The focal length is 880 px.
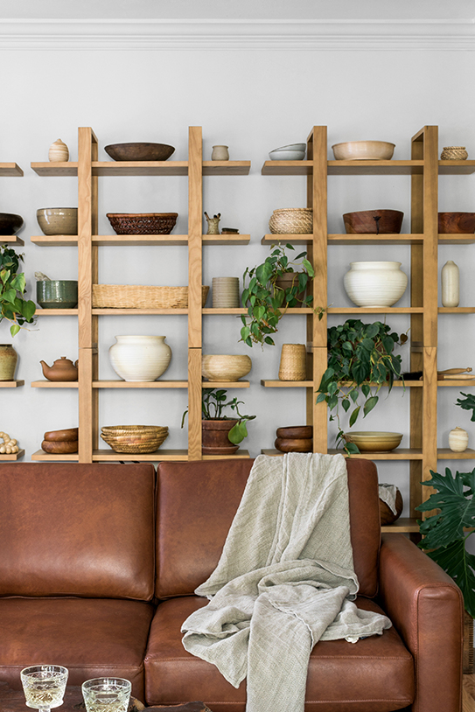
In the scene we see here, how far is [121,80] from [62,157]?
1.79 feet

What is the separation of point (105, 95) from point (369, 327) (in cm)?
168

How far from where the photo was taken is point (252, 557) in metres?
2.98

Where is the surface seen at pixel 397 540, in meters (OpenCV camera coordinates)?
(0.55, 0.64, 3.07)

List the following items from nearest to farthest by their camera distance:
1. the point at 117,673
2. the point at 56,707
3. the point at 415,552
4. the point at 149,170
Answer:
the point at 56,707, the point at 117,673, the point at 415,552, the point at 149,170

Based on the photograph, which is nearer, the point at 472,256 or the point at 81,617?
the point at 81,617

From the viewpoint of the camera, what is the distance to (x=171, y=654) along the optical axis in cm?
245

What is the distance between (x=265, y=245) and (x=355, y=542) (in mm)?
1670

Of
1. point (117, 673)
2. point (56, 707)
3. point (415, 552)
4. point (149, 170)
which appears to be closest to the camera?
point (56, 707)

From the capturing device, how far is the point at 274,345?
13.9ft

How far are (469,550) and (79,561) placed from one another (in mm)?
2097

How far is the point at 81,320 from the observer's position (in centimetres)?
394

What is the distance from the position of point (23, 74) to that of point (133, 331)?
1.33 metres

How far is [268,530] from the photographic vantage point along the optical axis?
302 centimetres

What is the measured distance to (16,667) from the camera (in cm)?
242

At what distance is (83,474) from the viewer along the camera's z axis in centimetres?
315

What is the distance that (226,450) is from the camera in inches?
154

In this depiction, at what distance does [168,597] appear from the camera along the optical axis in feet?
9.95

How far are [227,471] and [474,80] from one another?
2.40 metres

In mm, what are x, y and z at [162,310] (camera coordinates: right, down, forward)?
(-339, -201, 3964)

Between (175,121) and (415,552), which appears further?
(175,121)

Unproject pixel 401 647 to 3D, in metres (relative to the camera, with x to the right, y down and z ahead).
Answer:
(0.46, 0.82, 2.49)

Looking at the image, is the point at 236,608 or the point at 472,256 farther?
the point at 472,256
